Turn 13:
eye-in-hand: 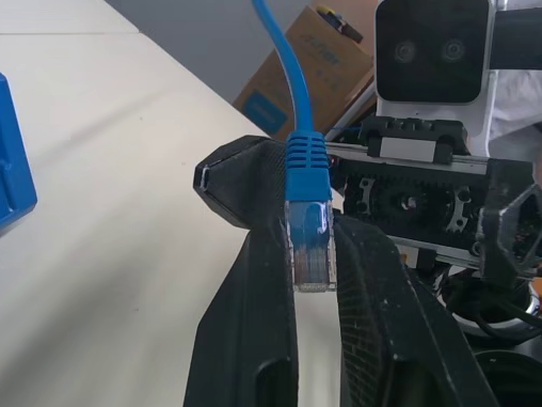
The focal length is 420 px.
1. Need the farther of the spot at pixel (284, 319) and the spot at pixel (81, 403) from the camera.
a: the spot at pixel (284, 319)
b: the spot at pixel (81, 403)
b
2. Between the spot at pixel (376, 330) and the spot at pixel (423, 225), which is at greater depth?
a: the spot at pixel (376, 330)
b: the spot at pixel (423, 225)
b
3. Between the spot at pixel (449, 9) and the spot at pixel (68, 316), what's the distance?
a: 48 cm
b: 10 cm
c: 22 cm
c
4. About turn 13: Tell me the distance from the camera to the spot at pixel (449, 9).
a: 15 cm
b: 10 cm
a
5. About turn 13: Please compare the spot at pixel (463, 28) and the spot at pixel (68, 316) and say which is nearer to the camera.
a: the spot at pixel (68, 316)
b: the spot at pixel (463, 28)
b
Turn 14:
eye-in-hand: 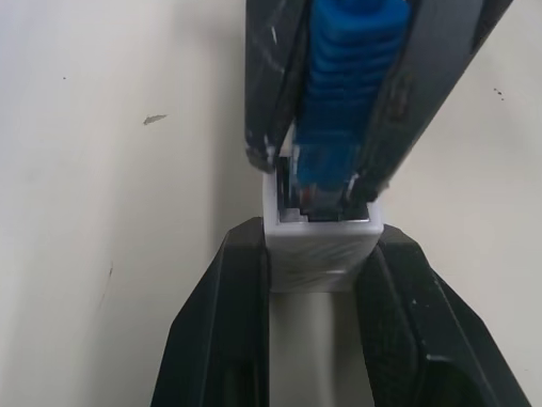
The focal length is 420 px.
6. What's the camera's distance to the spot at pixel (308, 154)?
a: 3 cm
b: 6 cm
b
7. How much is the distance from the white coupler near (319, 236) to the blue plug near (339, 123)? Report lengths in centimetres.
2 cm
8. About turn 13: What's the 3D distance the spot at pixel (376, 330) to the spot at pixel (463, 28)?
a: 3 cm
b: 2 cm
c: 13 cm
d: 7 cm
c
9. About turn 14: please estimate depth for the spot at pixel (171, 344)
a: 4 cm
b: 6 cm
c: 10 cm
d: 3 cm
b
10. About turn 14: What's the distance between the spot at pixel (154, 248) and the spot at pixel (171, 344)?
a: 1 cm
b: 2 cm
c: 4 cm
c
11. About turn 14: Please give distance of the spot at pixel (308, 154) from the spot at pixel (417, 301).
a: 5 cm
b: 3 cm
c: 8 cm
b
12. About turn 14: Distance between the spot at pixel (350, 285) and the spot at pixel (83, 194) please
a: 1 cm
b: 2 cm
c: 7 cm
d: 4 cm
c
